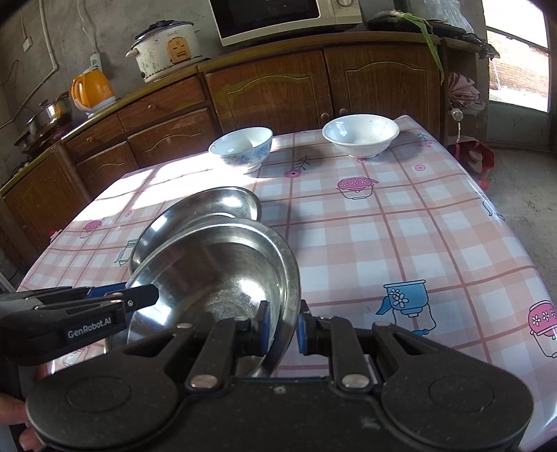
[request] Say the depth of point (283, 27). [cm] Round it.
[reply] ~60 cm
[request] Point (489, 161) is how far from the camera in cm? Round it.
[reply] ~84 cm
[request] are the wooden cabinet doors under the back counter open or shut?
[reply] the wooden cabinet doors are shut.
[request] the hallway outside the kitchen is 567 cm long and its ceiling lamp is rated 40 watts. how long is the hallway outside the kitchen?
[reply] the hallway is 567 cm long.
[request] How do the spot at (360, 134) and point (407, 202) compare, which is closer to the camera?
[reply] Point (407, 202)
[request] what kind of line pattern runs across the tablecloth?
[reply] it has a grid of crossing lines that form large squares.
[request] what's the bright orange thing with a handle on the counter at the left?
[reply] it looks like a kettle.
